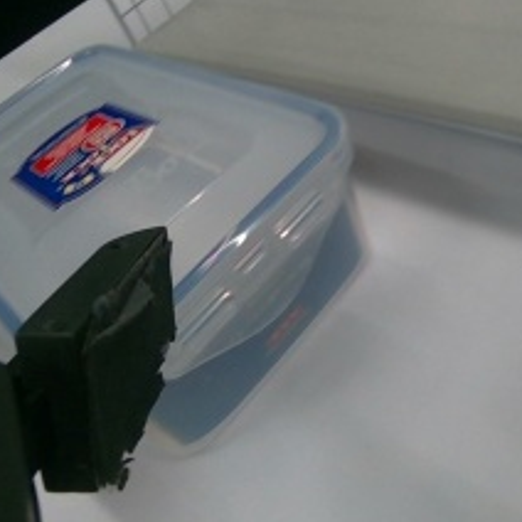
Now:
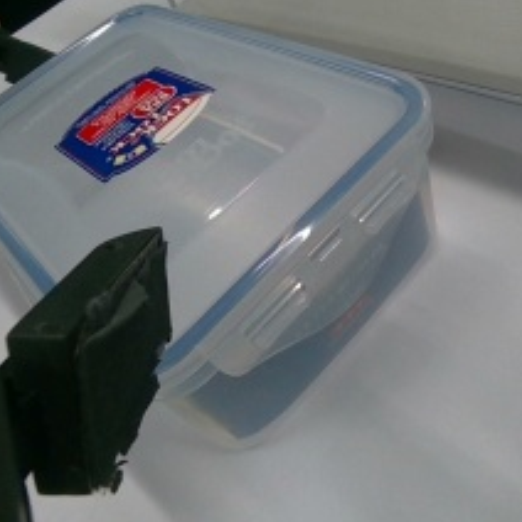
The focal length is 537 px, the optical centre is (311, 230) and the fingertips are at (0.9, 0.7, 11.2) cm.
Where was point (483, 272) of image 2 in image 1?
[413, 281]
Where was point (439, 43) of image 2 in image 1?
[370, 73]
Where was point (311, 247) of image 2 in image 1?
[238, 260]
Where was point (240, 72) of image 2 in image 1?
[182, 105]
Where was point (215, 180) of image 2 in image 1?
[156, 203]
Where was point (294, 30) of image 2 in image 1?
[244, 64]
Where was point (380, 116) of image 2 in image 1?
[304, 140]
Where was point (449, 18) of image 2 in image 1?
[380, 50]
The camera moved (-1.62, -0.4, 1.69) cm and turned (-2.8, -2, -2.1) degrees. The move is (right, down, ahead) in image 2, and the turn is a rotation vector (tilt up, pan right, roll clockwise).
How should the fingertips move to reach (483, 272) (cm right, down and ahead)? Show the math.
Same point in image 1: (413, 281)
Lens distortion: small
Without the rotation = (413, 281) rotated by (2.8, 2, 2.1) degrees = (431, 259)
Disparity in x = 431 - 483 = -52 px
Pixels from centre = 431 - 311 = 120 px
Depth = (focal length * move right - pixels from centre * move ahead) / disparity = (537 * (-1.62) - 120 * 1.69) / (-52) = (-869.94 - 202.8) / (-52) = -1072.74 / (-52) = 20.6 cm
Right of the camera = (x - centre x) * depth / focal length = (483 - 311) * 20.6 / 537 = 6.6 cm
Down from the camera = (y - centre y) * depth / focal length = (272 - 230) * 20.6 / 537 = 1.6 cm
Offset = (right, down, depth) - fingertips = (6.6, 1.6, 20.6) - (0.9, 0.7, 11.2) = (5.7, 0.9, 9.4) cm
Would closing now pinch that exact spot? no
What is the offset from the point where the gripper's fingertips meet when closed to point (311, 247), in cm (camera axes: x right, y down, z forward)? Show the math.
Same point in image 1: (238, 260)
Lens distortion: small
Without the rotation = (238, 260) rotated by (2.8, 2, 2.1) degrees = (257, 231)
Disparity in x = 257 - 311 = -54 px
Pixels from centre = 257 - 311 = -54 px
Depth = (focal length * move right - pixels from centre * move ahead) / disparity = (537 * (-1.62) - (-54) * 1.69) / (-54) = (-869.94 - (-91.26)) / (-54) = -778.68 / (-54) = 14.4 cm
Right of the camera = (x - centre x) * depth / focal length = (311 - 311) * 14.4 / 537 = 0.0 cm
Down from the camera = (y - centre y) * depth / focal length = (247 - 230) * 14.4 / 537 = 0.5 cm
Offset = (right, down, depth) - fingertips = (0.0, 0.5, 14.4) - (0.9, 0.7, 11.2) = (-0.9, -0.2, 3.2) cm
Would closing now pinch that exact spot? no
